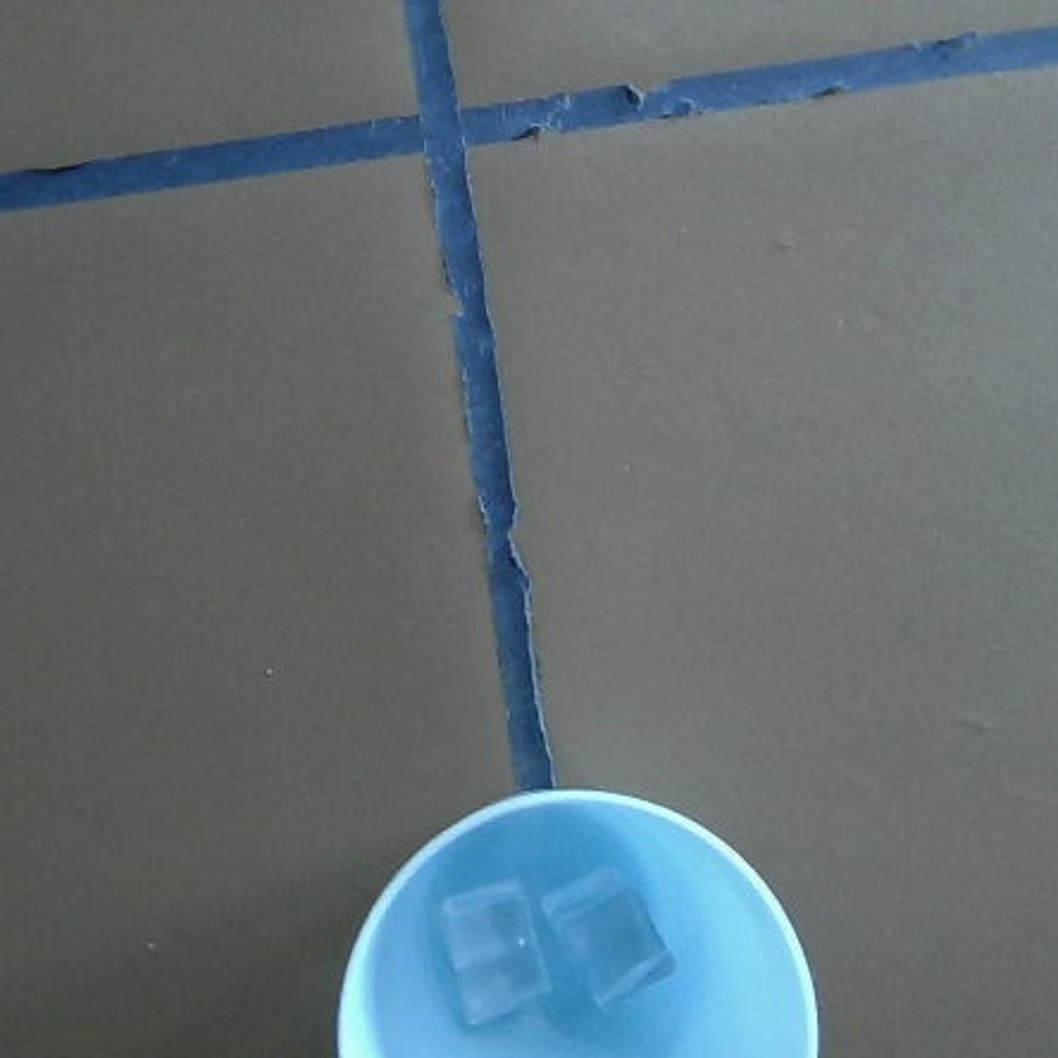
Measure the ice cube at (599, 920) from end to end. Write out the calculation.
Real span ≈ 2.7 cm
Endpoints: (578, 880), (637, 989)
Span in the image = √((637 - 578)² + (989 - 880)²) = 124 px
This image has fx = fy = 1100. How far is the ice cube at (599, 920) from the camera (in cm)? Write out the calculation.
Depth = focal length × real span / span in the image = 1100 × 2.7 / 124 = 24.0 cm
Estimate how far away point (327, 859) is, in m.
0.263
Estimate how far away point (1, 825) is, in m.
0.263
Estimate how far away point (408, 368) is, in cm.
27.1
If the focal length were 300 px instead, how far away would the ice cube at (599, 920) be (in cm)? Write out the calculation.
Depth = focal length × real span / span in the image = 300 × 2.7 / 124 = 6.5 cm
